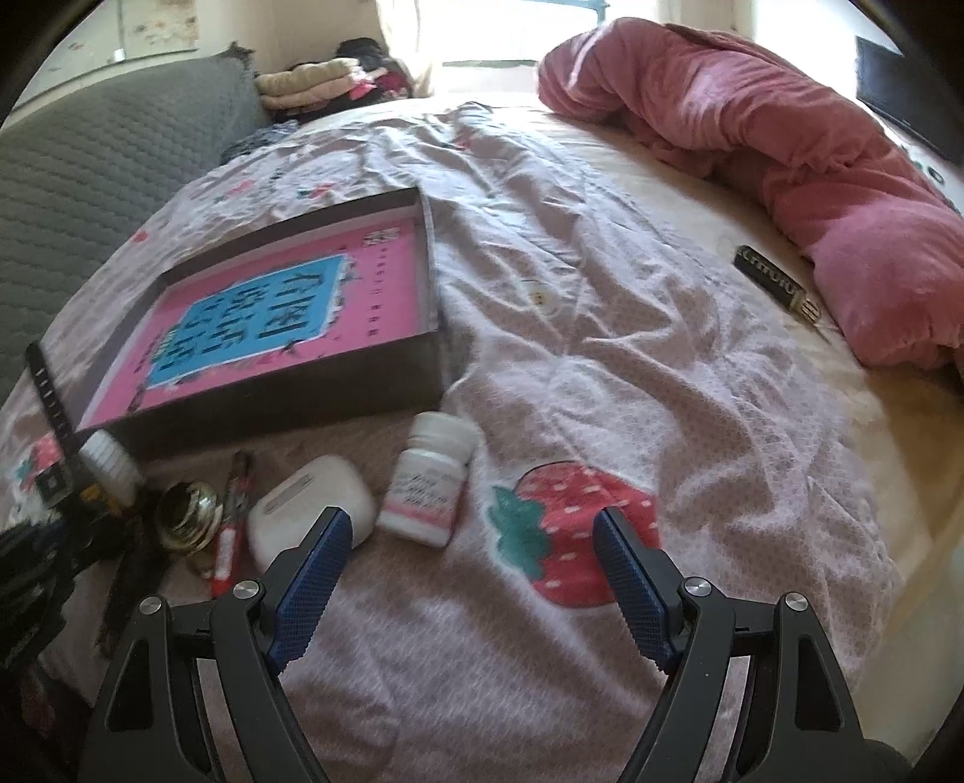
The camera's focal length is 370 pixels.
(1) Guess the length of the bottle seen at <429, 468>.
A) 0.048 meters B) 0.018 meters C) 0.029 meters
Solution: A
